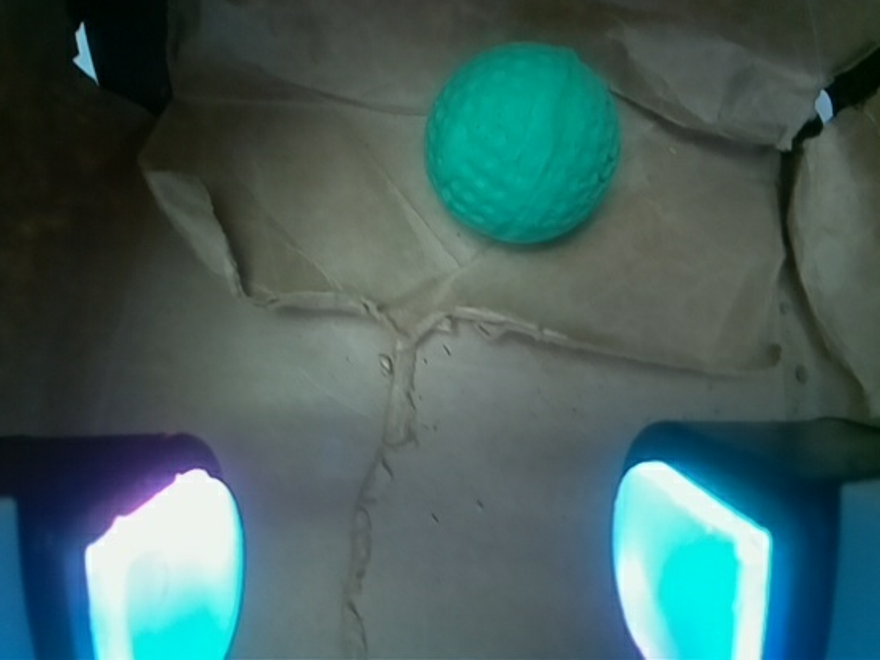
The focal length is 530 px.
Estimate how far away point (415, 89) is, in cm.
13.4
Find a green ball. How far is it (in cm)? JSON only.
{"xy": [521, 141], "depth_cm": 9.5}
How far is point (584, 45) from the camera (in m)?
0.125
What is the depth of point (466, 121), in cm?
9.9
